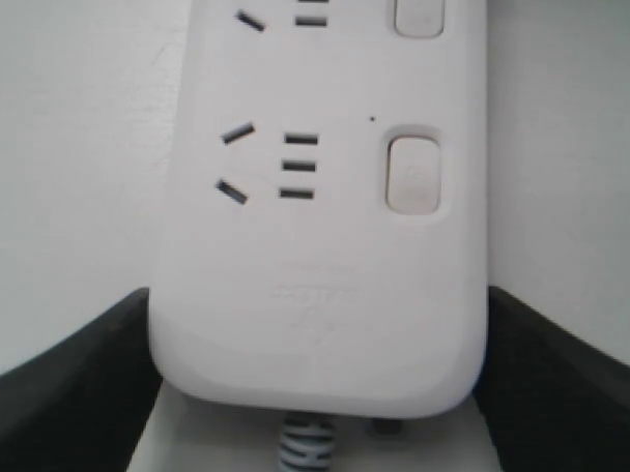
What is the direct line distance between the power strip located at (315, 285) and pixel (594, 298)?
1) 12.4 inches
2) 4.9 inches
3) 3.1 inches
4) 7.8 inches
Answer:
3
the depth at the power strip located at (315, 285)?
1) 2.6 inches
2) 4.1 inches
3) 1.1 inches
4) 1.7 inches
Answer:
2
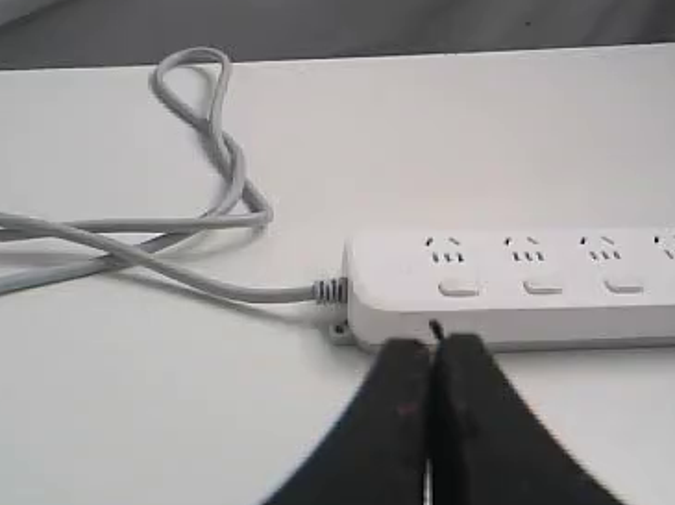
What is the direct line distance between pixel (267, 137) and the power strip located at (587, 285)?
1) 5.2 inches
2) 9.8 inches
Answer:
2
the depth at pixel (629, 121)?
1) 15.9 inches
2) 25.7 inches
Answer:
2
